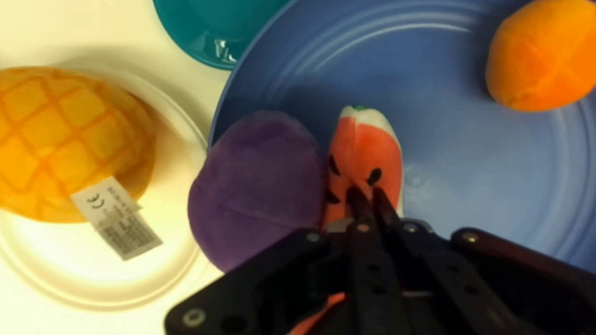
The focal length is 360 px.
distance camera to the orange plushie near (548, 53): 17 centimetres
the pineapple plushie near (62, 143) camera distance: 17 centimetres
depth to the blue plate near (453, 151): 23 centimetres
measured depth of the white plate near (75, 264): 27 centimetres
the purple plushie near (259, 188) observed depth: 16 centimetres
